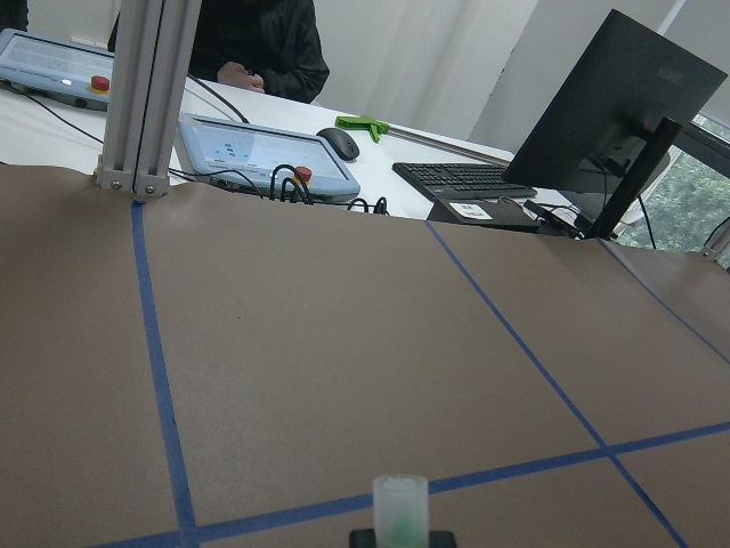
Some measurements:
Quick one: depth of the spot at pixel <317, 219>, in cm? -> I'd say 66.2 cm.
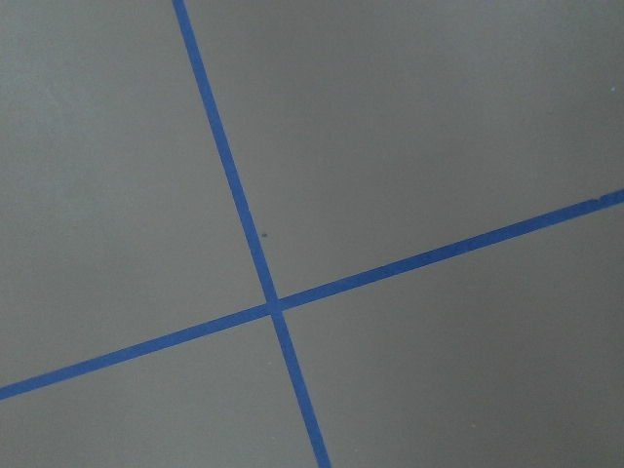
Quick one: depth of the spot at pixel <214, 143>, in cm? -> I'd say 38.8 cm.
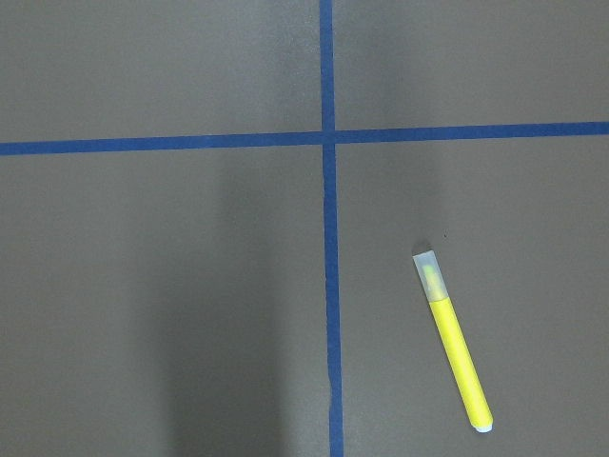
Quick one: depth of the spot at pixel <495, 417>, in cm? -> I'd say 32.7 cm.
